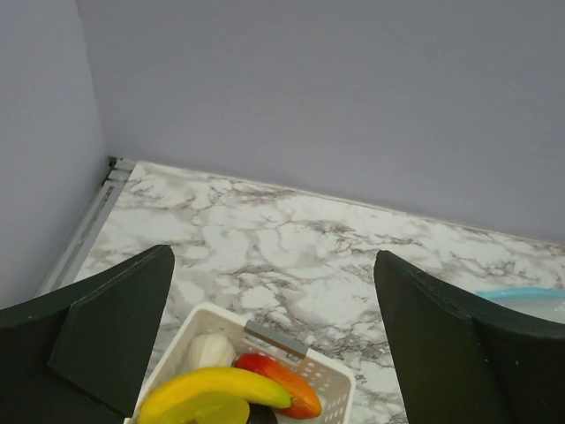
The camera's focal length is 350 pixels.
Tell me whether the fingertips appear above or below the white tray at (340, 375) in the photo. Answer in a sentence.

In the photo, the fingertips are above the white tray at (340, 375).

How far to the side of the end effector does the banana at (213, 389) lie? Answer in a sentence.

Taken left-right from the claw, the banana at (213, 389) is located 0.067 meters left.

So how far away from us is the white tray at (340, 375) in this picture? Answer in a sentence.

The camera is separated from the white tray at (340, 375) by 0.402 meters.

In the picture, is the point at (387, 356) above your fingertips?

No.

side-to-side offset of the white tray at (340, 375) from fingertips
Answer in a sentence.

Measured left/right from the fingertips, the white tray at (340, 375) sits 0.071 meters right.

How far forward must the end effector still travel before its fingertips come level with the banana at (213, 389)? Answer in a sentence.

The approach-axis offset between the TCP and the banana at (213, 389) is 0.008 meters.

